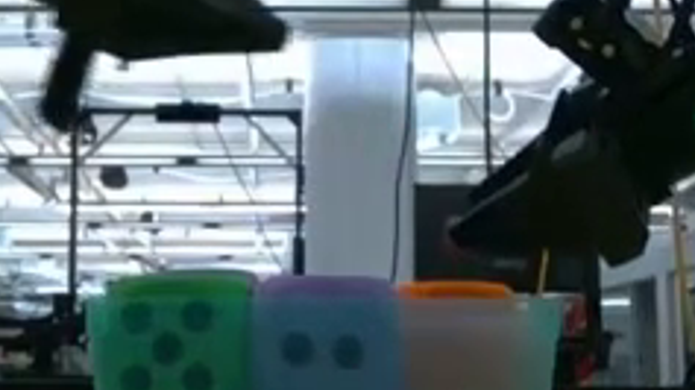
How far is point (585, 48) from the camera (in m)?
0.43
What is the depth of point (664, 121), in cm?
44.1
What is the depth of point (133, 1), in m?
0.45
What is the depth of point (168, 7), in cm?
42.1
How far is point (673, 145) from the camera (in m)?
0.44
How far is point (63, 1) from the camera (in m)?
0.42
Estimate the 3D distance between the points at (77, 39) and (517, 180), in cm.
22.4
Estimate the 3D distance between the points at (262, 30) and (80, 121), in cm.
10.4
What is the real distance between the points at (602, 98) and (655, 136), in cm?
3.0
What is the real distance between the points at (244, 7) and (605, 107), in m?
0.17
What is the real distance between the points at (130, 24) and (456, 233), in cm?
19.3
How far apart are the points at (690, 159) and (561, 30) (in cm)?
8.8
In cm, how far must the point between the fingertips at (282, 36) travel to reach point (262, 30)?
1.6
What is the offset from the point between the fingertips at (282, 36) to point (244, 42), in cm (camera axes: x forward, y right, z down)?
-0.9, -1.8, 0.5
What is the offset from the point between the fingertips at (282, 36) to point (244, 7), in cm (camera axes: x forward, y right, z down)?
-1.7, -1.8, -0.9
